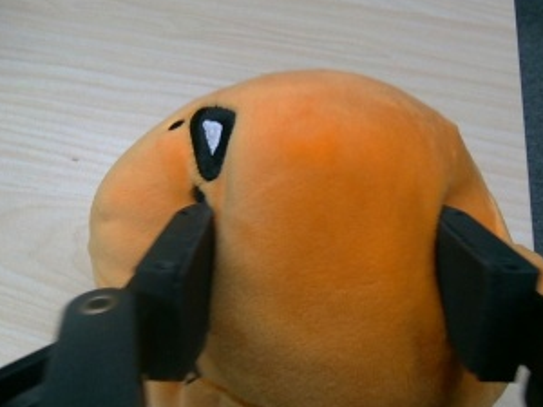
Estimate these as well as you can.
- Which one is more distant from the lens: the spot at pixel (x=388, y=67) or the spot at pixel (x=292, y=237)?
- the spot at pixel (x=388, y=67)
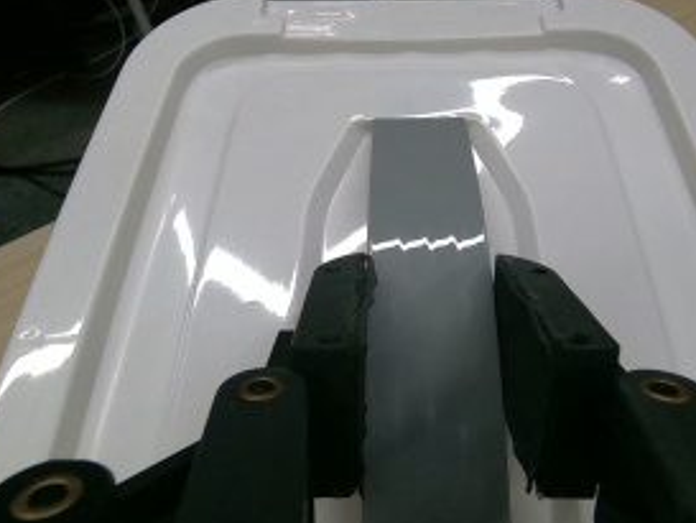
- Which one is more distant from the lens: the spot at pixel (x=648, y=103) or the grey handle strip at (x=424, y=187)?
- the spot at pixel (x=648, y=103)
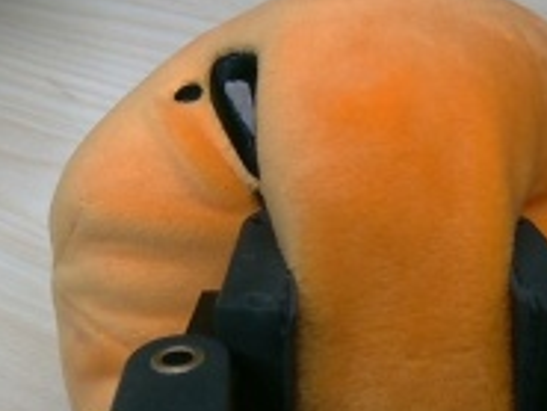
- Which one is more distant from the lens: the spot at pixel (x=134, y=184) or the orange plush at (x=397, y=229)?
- the spot at pixel (x=134, y=184)
